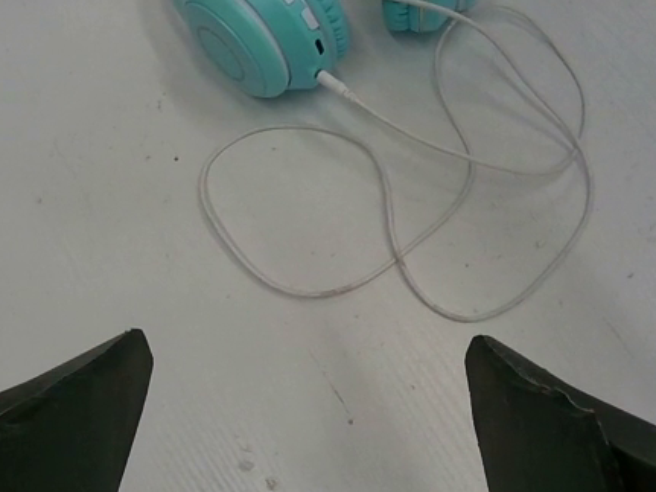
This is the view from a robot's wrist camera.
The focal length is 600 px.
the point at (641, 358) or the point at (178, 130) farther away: the point at (178, 130)
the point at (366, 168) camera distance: 0.329 m
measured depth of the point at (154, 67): 0.361 m
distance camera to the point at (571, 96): 0.332 m
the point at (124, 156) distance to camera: 0.345 m
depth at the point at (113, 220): 0.332 m
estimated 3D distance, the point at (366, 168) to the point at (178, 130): 0.110 m
